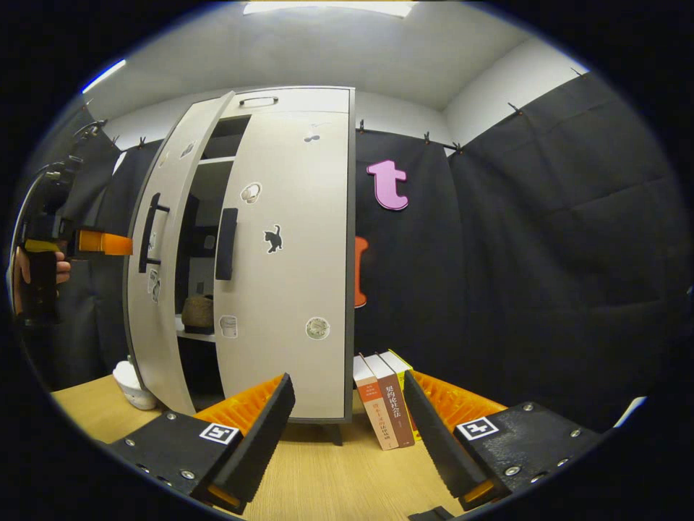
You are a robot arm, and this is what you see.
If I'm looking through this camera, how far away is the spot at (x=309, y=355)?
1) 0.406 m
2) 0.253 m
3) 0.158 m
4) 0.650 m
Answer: 1)
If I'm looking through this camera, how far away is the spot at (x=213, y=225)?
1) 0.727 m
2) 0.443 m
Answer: 1)
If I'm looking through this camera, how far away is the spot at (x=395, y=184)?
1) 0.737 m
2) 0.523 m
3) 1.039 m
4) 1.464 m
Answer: 3)
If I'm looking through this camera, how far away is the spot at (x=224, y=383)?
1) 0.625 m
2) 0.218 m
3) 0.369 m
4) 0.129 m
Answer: 3)
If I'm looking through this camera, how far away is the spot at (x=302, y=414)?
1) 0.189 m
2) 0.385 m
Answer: 2)
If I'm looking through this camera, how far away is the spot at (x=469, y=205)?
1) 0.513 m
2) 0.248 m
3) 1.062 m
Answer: 3)
